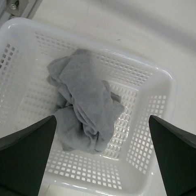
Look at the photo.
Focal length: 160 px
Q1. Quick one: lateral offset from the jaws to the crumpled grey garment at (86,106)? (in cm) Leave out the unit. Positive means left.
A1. 3

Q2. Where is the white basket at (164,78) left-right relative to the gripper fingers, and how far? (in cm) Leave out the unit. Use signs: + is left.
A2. -12

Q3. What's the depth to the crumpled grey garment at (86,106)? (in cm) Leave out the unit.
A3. 32

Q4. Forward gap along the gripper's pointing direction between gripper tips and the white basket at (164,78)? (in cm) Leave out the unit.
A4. 16

